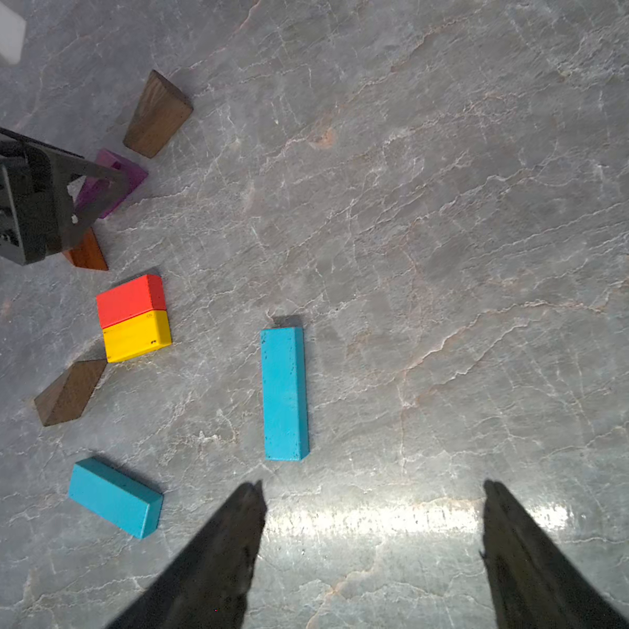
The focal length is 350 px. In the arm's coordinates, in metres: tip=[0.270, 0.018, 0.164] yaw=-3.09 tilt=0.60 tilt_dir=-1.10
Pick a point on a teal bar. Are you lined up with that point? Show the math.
Teal bar: at (107, 492)
Spot straight below the gripper: (427, 406)
Offset right in the picture ≈ -0.269 m
Offset up in the picture ≈ -0.079 m
Picture right, in the arm's axes = (cos(yaw), sin(yaw)) = (cos(-3.09), sin(-3.09)) = (-0.999, -0.052)
Picture up, in the arm's axes = (-sin(yaw), cos(yaw)) = (0.052, -0.999)
Move = offset right × picture right + offset up × picture up = -0.269 × (-0.999, -0.052) + (-0.079) × (0.052, -0.999) = (0.265, 0.093) m
Goal = tip + move = (0.270, 0.018) + (0.265, 0.093) = (0.535, 0.111) m
Length of the move = √(0.265² + 0.093²) = 0.281 m
Lined up (within 0.02 m)? 0.281 ≥ 0.02, so no
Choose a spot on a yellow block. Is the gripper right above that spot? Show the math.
Yellow block: at (139, 335)
Spot straight below the gripper: (427, 406)
Offset right in the picture ≈ -0.238 m
Offset up in the picture ≈ 0.045 m
Picture right, in the arm's axes = (cos(yaw), sin(yaw)) = (cos(-3.09), sin(-3.09)) = (-0.999, -0.052)
Picture up, in the arm's axes = (-sin(yaw), cos(yaw)) = (0.052, -0.999)
Move = offset right × picture right + offset up × picture up = -0.238 × (-0.999, -0.052) + 0.045 × (0.052, -0.999) = (0.240, -0.033) m
Goal = tip + move = (0.270, 0.018) + (0.240, -0.033) = (0.510, -0.015) m
Length of the move = √(0.240² + (-0.033)²) = 0.242 m
Lined up (within 0.02 m)? 0.242 ≥ 0.02, so no
